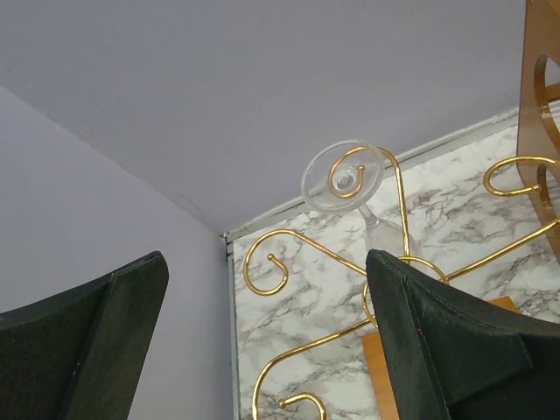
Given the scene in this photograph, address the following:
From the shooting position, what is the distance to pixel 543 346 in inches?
1.98

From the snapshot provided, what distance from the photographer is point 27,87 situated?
476mm

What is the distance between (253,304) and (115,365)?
583 mm

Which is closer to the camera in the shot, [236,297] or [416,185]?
[416,185]

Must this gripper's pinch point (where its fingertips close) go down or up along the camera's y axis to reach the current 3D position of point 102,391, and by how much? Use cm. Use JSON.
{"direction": "down", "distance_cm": 3.1}

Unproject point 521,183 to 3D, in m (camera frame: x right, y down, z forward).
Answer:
(0.378, -0.050, 0.537)

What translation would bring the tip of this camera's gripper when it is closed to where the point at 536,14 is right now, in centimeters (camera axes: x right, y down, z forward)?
(25.3, -21.2, 18.1)

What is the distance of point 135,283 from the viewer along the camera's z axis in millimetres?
115

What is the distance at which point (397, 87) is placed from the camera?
0.563 metres

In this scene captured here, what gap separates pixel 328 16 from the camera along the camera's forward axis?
0.461 m

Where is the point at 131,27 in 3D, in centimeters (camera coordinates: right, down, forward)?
(-19.6, -24.1, 43.8)

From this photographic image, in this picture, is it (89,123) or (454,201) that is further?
(454,201)

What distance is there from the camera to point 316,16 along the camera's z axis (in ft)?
1.505

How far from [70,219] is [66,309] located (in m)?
0.471

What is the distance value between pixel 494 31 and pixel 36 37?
0.632 m

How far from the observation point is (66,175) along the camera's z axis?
50.3cm

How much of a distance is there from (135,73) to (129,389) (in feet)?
1.587

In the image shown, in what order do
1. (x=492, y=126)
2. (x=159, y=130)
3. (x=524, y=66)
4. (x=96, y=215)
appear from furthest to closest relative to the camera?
(x=492, y=126) → (x=159, y=130) → (x=96, y=215) → (x=524, y=66)

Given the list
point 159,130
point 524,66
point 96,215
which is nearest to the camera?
point 524,66

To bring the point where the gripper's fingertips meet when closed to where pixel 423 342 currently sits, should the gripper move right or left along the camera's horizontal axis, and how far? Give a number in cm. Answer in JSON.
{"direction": "right", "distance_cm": 4.5}

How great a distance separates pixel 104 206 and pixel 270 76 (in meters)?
0.333

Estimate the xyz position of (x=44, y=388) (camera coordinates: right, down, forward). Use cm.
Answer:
(-5.0, 3.7, 7.2)

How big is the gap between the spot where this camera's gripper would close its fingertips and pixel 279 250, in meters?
0.557

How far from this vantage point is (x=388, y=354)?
12.3 cm

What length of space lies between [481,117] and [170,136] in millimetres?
563

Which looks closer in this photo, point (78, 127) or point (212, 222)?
point (78, 127)

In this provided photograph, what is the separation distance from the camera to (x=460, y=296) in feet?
0.302
